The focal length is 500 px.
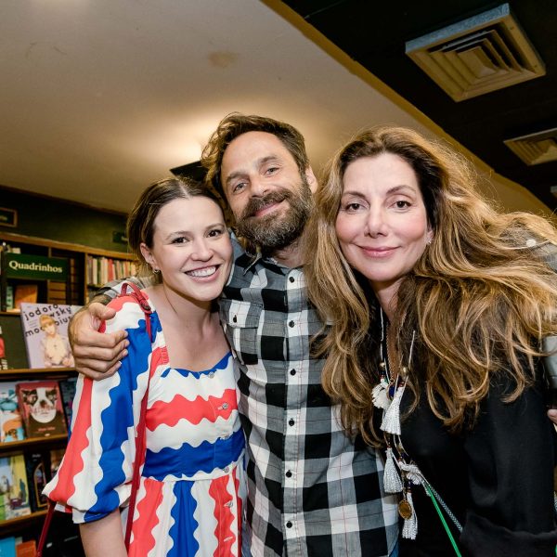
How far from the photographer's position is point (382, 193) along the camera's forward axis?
1.27 metres

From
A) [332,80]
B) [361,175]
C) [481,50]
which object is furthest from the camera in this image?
[332,80]

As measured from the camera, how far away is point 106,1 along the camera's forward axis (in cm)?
217

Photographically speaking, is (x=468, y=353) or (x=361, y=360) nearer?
(x=468, y=353)

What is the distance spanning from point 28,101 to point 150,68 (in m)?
0.87

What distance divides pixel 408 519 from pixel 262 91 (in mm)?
2499

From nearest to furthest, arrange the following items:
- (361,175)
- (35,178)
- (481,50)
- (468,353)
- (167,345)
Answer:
(468,353), (361,175), (167,345), (481,50), (35,178)

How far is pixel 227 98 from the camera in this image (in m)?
3.10

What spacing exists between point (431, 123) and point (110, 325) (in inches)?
117

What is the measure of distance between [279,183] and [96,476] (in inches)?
44.0

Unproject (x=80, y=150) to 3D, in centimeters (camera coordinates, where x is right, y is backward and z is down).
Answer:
(-151, -379, -97)

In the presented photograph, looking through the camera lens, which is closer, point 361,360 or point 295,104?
point 361,360

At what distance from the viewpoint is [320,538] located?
144 cm

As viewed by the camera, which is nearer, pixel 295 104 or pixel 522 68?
pixel 522 68

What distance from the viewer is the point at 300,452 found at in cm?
146

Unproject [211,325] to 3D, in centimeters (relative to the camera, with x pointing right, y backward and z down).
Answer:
(-24, -177, 17)

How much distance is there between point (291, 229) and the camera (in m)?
1.71

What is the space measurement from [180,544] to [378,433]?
68cm

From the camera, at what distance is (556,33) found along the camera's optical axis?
2213mm

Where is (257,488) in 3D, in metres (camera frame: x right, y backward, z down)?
(-0.07, -1.60, 0.67)

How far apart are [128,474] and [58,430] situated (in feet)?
8.61

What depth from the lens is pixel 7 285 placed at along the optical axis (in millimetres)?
4590

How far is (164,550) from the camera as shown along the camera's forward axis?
1464mm
